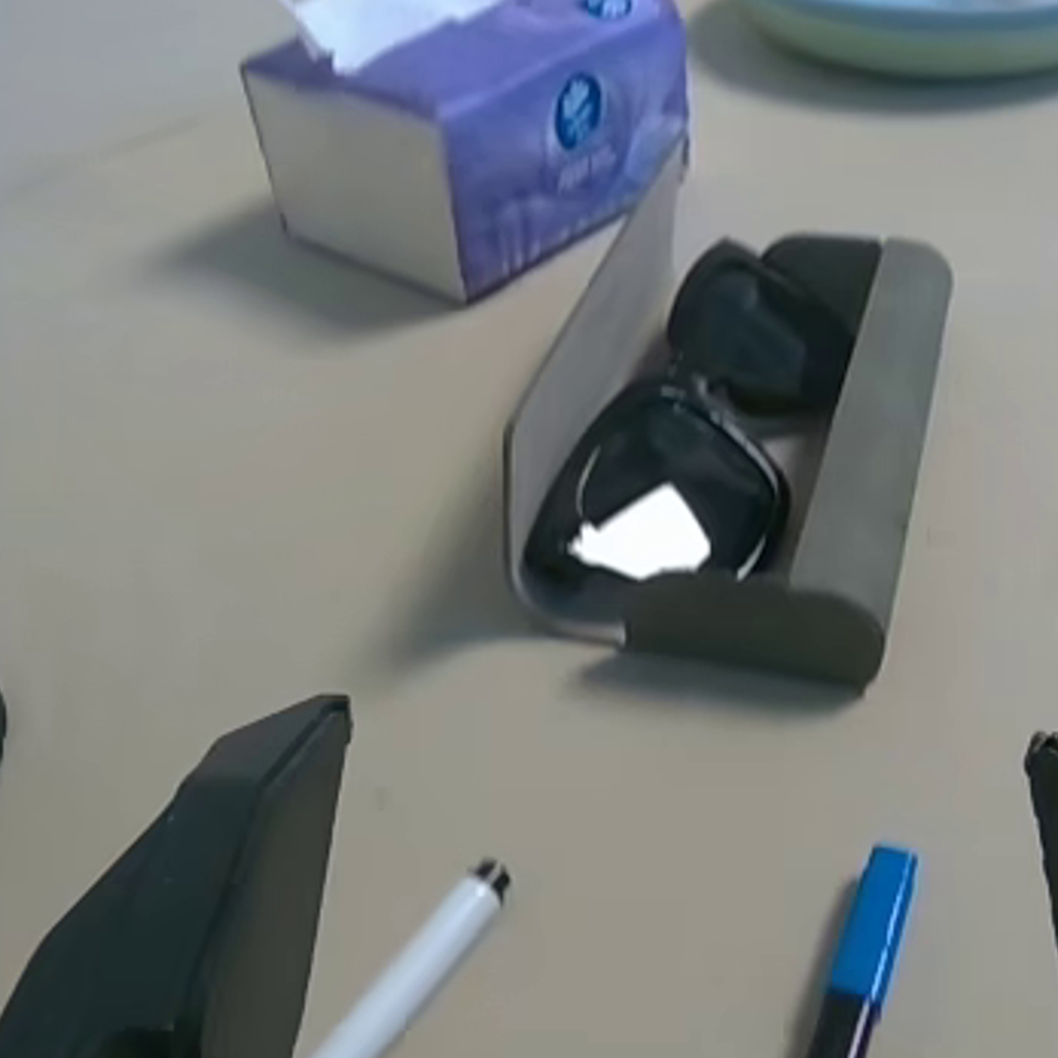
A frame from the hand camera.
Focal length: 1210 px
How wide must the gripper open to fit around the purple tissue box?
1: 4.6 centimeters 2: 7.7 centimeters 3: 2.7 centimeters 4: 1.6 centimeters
2

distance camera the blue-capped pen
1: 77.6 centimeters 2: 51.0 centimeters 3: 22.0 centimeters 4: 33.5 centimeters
3

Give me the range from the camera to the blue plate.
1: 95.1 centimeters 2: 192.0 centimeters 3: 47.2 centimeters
3

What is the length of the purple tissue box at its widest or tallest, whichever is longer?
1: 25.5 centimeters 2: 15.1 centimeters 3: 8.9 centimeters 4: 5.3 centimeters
2

